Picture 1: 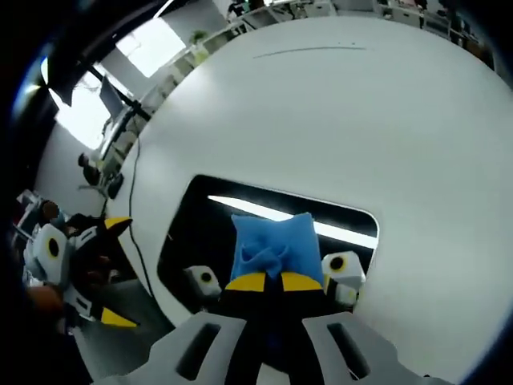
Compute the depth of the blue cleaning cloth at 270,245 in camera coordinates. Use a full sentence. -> Looking through the camera, the blue cleaning cloth at 270,245 is about 121 mm away.
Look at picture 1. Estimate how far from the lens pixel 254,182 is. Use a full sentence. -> Pixel 254,182 sits 184 mm from the camera.
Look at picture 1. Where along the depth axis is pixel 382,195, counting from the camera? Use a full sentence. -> The distance between the lens and pixel 382,195 is 124 mm.
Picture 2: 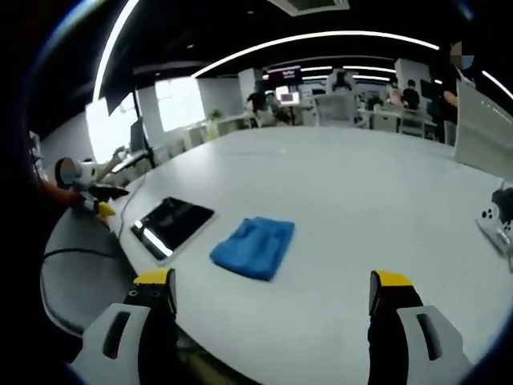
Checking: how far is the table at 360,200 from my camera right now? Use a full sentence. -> The z-distance from the camera to the table at 360,200 is 304 mm.
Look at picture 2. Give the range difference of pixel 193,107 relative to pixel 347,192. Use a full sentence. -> The depth gap between pixel 347,192 and the farther pixel 193,107 is 4538 mm.
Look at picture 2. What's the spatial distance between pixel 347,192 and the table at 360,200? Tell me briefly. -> Straight-line distance, pixel 347,192 to the table at 360,200: 39 mm.
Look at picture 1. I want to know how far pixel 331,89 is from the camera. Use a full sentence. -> The camera sees pixel 331,89 at a depth of 196 mm.
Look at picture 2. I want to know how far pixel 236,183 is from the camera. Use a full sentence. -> The range from the camera to pixel 236,183 is 457 mm.
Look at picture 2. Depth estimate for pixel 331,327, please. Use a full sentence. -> The camera sees pixel 331,327 at a depth of 129 mm.
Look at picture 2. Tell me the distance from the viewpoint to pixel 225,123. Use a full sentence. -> Pixel 225,123 lies at roughly 4194 mm from the camera.
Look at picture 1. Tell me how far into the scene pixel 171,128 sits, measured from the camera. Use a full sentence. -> Pixel 171,128 appears at a camera distance of 356 mm.
